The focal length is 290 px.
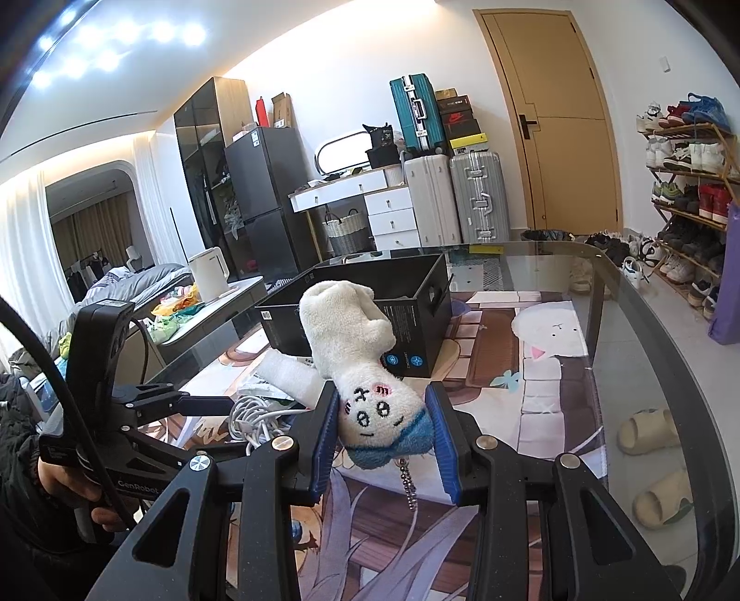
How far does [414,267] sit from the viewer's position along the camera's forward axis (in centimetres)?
31.8

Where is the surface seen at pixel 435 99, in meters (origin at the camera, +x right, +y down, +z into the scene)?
(0.374, -1.570, 1.550)

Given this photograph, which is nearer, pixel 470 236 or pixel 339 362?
pixel 339 362

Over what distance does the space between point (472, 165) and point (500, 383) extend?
1.819 metres

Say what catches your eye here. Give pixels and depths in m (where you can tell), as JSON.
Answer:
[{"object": "glass bench", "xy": [601, 323]}, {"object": "white plush toy", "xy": [345, 341], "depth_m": 0.120}]

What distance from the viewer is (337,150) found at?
85.67 inches

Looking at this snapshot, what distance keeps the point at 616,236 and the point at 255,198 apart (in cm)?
304.1

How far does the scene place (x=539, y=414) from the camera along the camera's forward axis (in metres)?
0.171

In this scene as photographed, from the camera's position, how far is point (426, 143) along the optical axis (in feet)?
5.496

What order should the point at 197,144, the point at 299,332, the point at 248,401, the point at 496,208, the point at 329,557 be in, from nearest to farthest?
1. the point at 329,557
2. the point at 248,401
3. the point at 299,332
4. the point at 496,208
5. the point at 197,144

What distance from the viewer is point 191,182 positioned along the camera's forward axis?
91.68 inches

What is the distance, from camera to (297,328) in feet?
0.875

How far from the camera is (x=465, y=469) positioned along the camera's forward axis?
0.221 feet

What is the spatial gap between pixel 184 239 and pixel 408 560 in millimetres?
3726

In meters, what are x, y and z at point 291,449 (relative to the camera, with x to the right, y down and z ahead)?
(-0.026, 0.037, 0.072)

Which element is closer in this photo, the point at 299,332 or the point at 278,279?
the point at 299,332

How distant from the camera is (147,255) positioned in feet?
9.661

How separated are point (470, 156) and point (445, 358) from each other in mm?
1808
